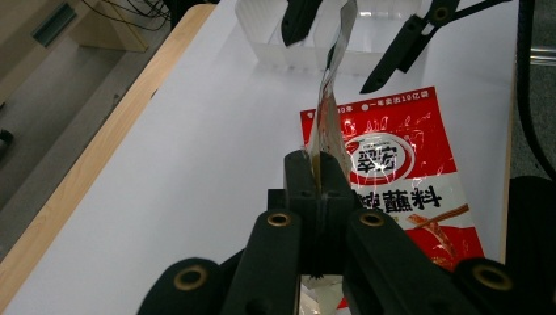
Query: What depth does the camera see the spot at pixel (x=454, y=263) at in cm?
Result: 24.5 cm
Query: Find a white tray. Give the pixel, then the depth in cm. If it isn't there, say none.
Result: (x=378, y=37), 41.8 cm
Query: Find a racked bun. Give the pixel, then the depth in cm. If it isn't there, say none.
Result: none
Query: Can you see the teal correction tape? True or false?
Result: False
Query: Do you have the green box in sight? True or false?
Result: False
